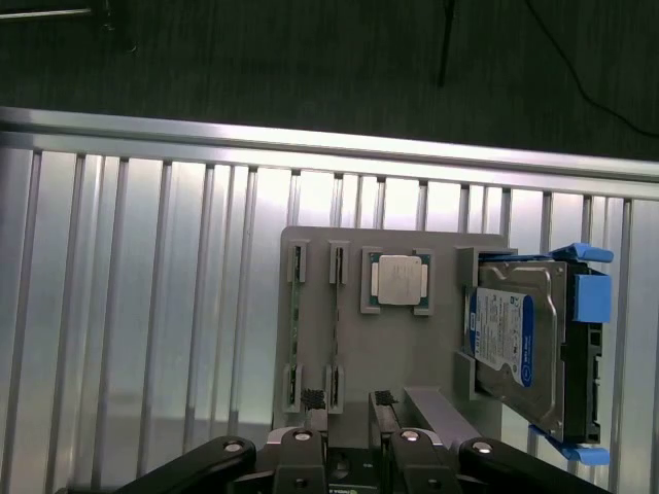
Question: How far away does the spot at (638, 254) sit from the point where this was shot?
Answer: 388 mm

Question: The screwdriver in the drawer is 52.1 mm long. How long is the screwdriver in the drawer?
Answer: The screwdriver in the drawer is 52.1 mm long.

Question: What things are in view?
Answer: A gripper, a grey board with slim upright strips and a CPU in holders, a hard drive with blue clips, and a ridged metal surface are in view.

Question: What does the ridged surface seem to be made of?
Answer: Shiny metal

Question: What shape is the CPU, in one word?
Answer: Square

